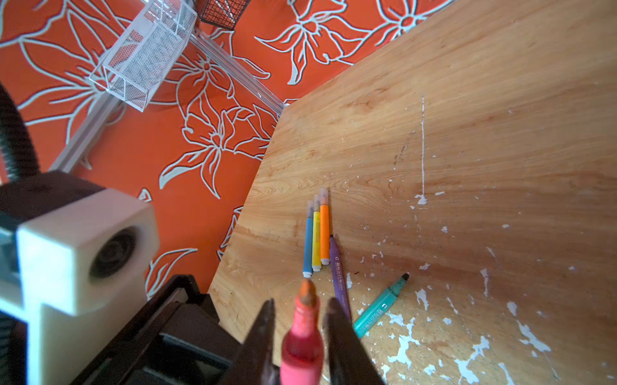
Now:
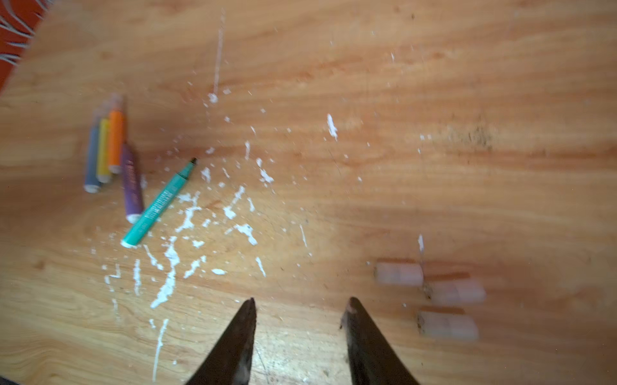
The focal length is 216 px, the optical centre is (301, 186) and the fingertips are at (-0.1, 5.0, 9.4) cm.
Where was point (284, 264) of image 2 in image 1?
out of view
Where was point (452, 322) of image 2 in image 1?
out of view
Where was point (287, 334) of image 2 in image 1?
out of view
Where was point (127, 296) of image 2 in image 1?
out of view
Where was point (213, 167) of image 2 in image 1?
[431, 290]
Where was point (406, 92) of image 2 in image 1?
out of view
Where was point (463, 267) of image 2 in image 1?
out of view
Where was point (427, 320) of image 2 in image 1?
out of view
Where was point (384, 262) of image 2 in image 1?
out of view
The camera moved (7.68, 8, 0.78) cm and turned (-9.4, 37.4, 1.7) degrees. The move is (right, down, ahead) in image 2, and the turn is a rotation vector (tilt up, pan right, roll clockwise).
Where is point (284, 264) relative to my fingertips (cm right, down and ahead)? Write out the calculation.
Match in image 1: out of view, so can't triangulate
Depth by eye ~ 20.9 cm
Right of the camera ~ -1.6 cm
Down from the camera ~ 7.1 cm
From the fingertips = (right, down, depth) - fingertips = (-1.6, 7.1, 20.9) - (-0.1, 5.0, 9.4) = (-1.5, 2.1, 11.5) cm
Would closing now pinch that exact spot? no
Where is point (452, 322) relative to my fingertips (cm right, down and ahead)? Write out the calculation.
Match in image 1: out of view, so can't triangulate
Depth by eye ~ 15.7 cm
Right of the camera ~ 11.0 cm
Down from the camera ~ 9.3 cm
From the fingertips = (right, down, depth) - fingertips = (11.0, 9.3, 15.7) - (-0.1, 5.0, 9.4) = (11.1, 4.3, 6.3) cm
Would closing now pinch that exact spot? no
